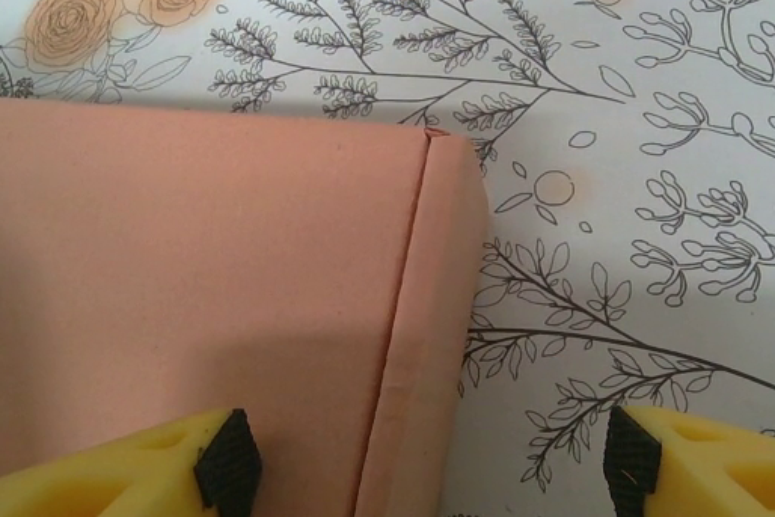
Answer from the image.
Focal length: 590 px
- Is the box at <150, 266> within 4cm of the gripper's line of approach? Return a boolean.
- False
- What's the camera's distance to the box at <150, 266>? Report lengths in centimetres. No need to be exact. Tell me briefly.
- Roughly 11cm from the viewpoint.
